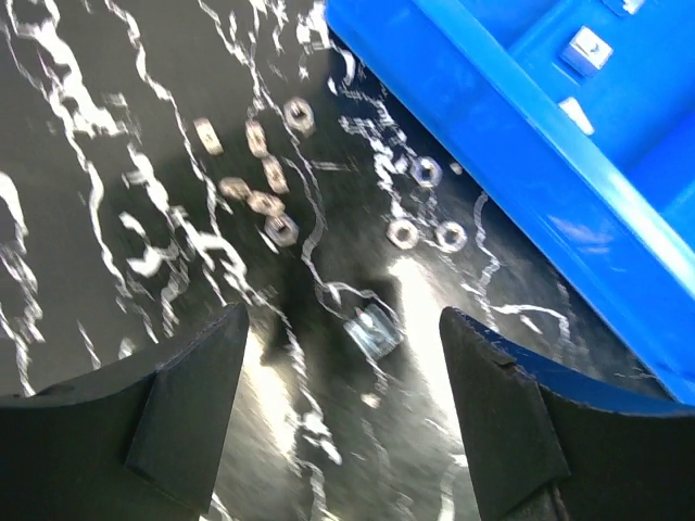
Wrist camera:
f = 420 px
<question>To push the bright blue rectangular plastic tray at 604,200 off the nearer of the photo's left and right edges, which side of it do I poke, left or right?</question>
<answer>left</answer>
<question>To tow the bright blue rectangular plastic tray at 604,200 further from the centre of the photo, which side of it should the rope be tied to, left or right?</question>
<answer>right</answer>
